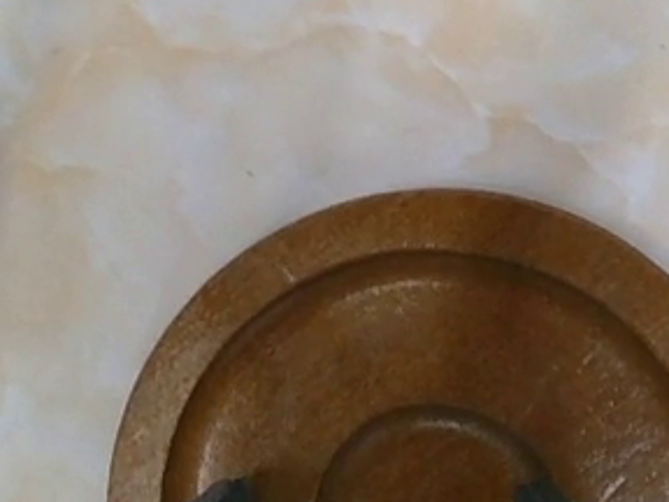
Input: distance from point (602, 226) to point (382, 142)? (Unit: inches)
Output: 1.6 inches
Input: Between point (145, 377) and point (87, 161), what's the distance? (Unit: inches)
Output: 1.6 inches
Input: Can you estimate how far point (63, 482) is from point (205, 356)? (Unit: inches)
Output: 1.5 inches
